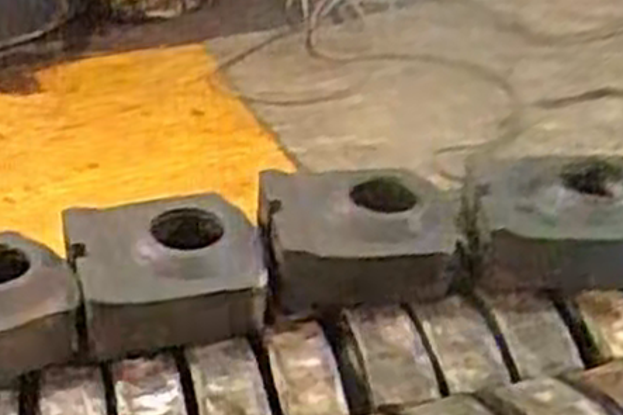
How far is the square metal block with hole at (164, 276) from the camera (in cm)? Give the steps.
Edges: (76, 278), (262, 247)
Physical size ≈ 18.8 cm
Size in pixels = √((262 − 76)² + (278 − 247)²) = 189 px
Focal length ≈ 1100 px
Distance from the camera = focal length × physical size ÷ size in pixels = 1100 × 18.8 ÷ 189 = 109.4 cm
